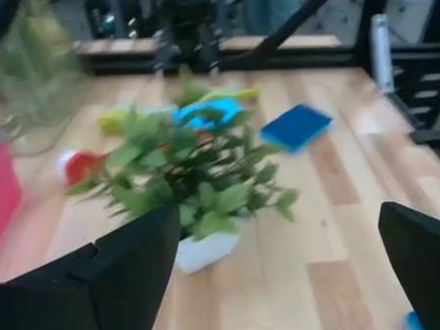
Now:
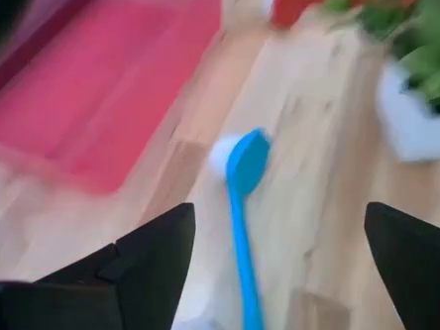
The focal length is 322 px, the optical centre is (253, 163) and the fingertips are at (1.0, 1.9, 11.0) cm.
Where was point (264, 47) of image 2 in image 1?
[63, 210]
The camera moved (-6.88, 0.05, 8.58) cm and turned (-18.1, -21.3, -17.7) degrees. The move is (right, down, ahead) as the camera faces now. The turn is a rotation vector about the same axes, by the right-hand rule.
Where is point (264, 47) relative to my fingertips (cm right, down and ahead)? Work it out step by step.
Match in image 1: (63, 210)
Lens distortion: small
Without the rotation = (63, 210) rotated by (18.1, 21.3, 17.7) degrees = (207, 72)
Parallax in x = 207 - 264 = -57 px
Pixels from centre = 207 - 253 = -46 px
Depth = (focal length · move right - pixels from centre · move ahead) / parallax = (322 · (-6.88) - (-46) · 8.58) / (-57) = (-2215.36 - (-394.68)) / (-57) = -1820.68 / (-57) = 31.9 cm
Right of the camera = (x - centre x) · depth / focal length = (264 - 253) · 31.9 / 322 = 1.1 cm
Down from the camera = (y - centre y) · depth / focal length = (47 - 163) · 31.9 / 322 = -11.5 cm
From the fingertips = (right, down, depth) - fingertips = (1.1, -11.5, 31.9) - (1.0, 1.9, 11.0) = (0.1, -13.4, 20.9) cm
Between the fingers? no
